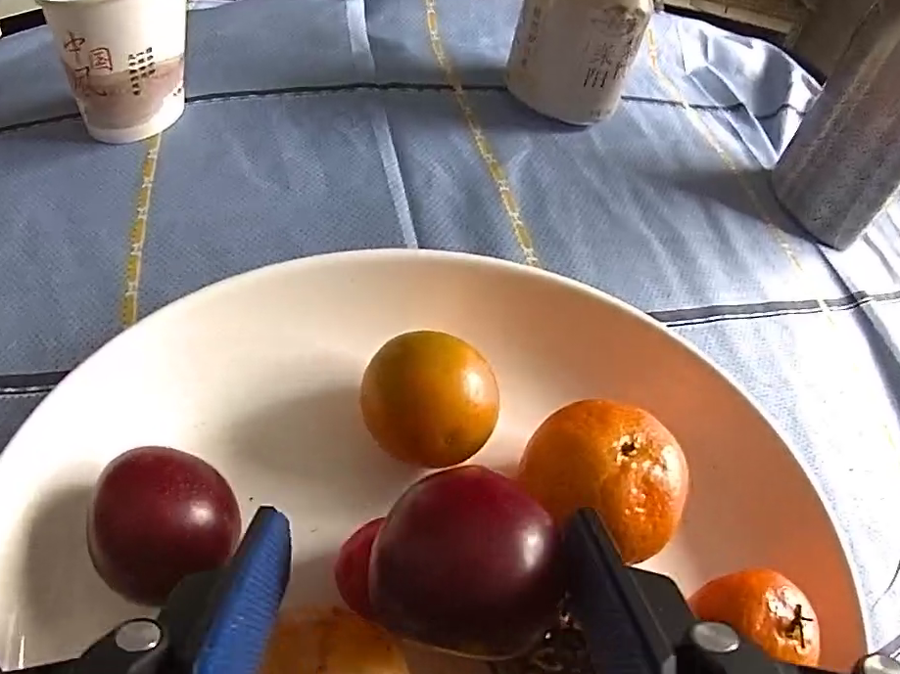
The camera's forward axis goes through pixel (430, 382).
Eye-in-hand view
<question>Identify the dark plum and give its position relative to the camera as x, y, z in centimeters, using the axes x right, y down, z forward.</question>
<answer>(0.6, 3.3, 10.1)</answer>
